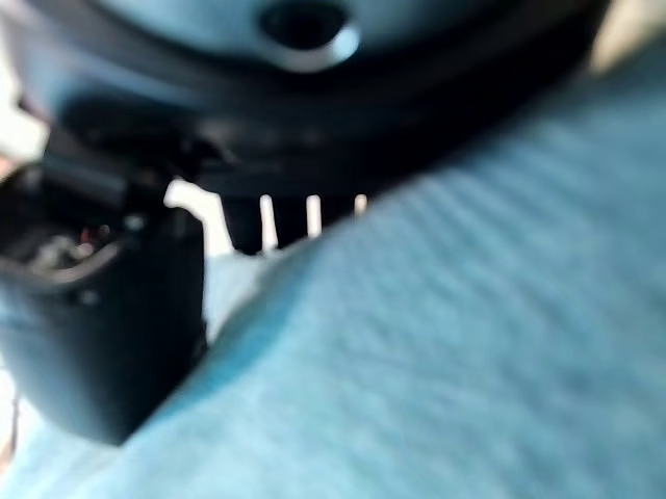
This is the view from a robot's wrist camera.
- the spot at 148,240 depth value (centimeters): 6
- the spot at 631,93 camera depth (centimeters): 8
- camera range to the spot at 512,307 (centimeters): 5
- depth reading for the spot at 223,396 (centimeters): 7
- the spot at 267,189 z-depth (centimeters): 8
- depth of the spot at 172,385 (centimeters): 7
- the spot at 168,357 range from camera (centimeters): 7
